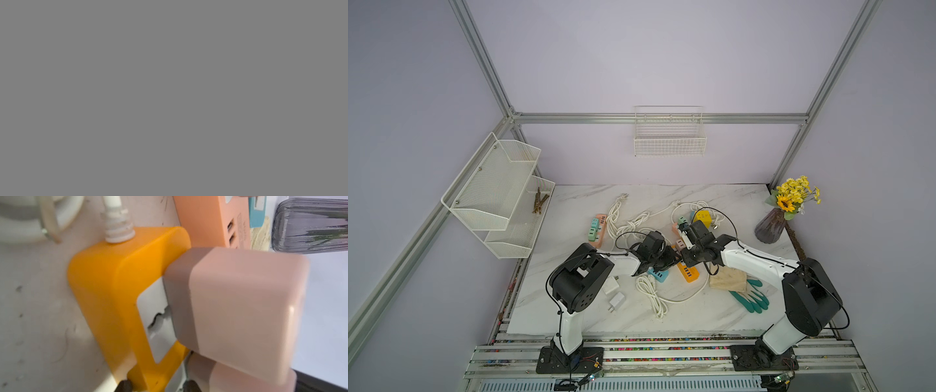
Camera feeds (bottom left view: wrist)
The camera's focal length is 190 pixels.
**how far left-right is the orange power strip at (105, 282) relative to the hand**
1.8 centimeters to the left.

**wrist view, fingers at the orange power strip at (105, 282), up or down?
[A] down
[B] up**
B

**What distance separates the orange power strip at (105, 282) from the camera?
[A] 12.6 centimeters
[B] 6.2 centimeters
[C] 25.8 centimeters
[D] 52.7 centimeters**
B

